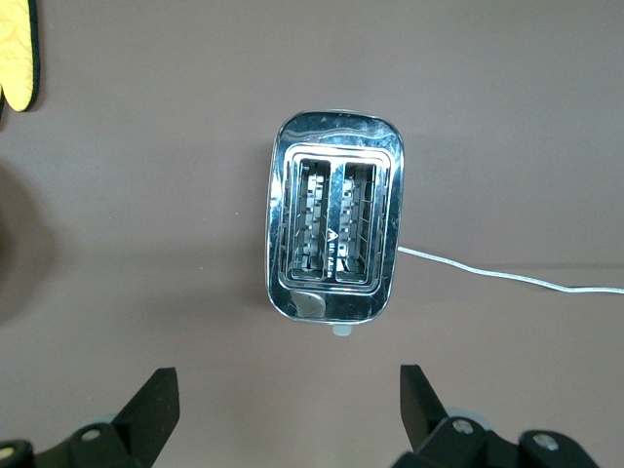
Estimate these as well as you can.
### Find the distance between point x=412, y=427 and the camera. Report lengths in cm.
12.9 cm

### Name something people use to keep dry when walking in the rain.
An umbrella

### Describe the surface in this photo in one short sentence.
It is a plain, smooth, greyish-beige surface.

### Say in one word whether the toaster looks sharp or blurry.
Sharp

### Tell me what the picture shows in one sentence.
A shiny two-slot toaster with a pale cord is seen from above, with two black gripper fingers at the bottom and part of a yellow item with a dark edge in the top left corner.

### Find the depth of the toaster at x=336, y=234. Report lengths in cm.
44.5 cm

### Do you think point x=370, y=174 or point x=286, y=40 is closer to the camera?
Point x=370, y=174

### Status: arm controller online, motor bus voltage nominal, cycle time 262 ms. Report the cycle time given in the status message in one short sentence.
The cycle time is 262 ms.

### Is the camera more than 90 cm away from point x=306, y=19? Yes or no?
No

